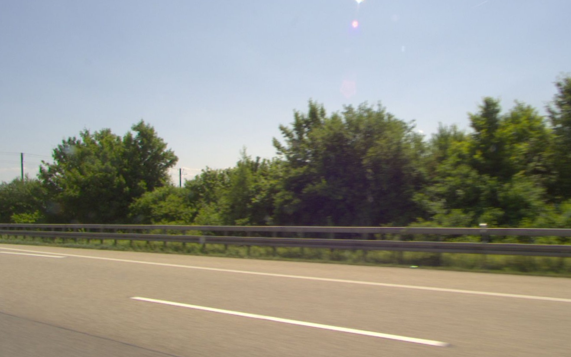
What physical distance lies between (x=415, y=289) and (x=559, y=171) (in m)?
10.6

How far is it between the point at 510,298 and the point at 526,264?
409 cm

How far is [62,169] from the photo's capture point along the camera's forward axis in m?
33.7

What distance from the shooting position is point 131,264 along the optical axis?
14837 millimetres

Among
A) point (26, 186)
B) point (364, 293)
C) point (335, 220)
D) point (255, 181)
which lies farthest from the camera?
point (26, 186)

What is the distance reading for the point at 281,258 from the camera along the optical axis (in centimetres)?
1559

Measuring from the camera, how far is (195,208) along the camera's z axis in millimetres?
27173

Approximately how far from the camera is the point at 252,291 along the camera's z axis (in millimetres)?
8910

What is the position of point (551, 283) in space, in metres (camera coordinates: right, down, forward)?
(6.30, 2.37, 9.31)

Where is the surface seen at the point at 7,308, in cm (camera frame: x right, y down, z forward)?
(-497, 227, 812)

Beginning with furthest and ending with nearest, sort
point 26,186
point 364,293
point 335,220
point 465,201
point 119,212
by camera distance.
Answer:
1. point 26,186
2. point 119,212
3. point 335,220
4. point 465,201
5. point 364,293

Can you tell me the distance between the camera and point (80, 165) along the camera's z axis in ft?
108

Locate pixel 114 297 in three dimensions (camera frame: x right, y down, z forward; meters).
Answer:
(-3.32, 2.26, 8.61)

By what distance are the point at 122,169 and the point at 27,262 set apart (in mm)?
14920

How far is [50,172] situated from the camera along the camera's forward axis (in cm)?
3512

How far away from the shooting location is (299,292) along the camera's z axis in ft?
28.6

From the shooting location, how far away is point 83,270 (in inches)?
520

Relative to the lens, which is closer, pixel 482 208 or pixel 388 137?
pixel 482 208

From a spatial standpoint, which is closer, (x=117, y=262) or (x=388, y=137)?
(x=117, y=262)

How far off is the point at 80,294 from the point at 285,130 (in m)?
15.6

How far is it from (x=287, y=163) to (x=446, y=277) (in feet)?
50.9

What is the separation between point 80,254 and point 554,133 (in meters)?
20.9
